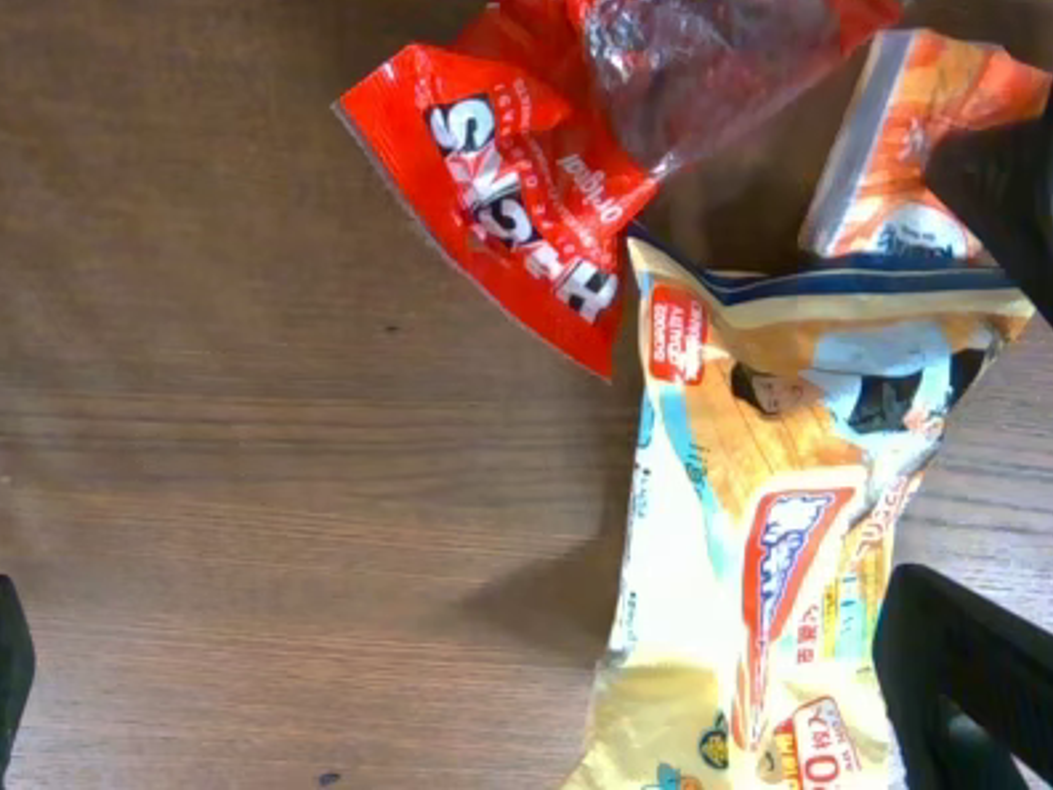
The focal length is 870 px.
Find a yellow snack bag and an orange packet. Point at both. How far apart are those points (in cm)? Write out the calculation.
Yellow snack bag: pixel (815, 365), depth ~ 24.7 cm
Orange packet: pixel (945, 86), depth ~ 25.5 cm
Difference across the image ~ 9.3 cm
Depth difference = 25.5 - 24.7 = 0.8 cm
Distance = sqrt(difference across the image**2 + depth difference**2) = sqrt(9.3**2 + 0.8**2) = 9.3 cm
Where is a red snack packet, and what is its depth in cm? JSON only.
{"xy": [690, 3], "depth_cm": 24.2}
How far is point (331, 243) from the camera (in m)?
0.29
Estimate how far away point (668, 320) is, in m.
0.25
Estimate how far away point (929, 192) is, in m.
0.26
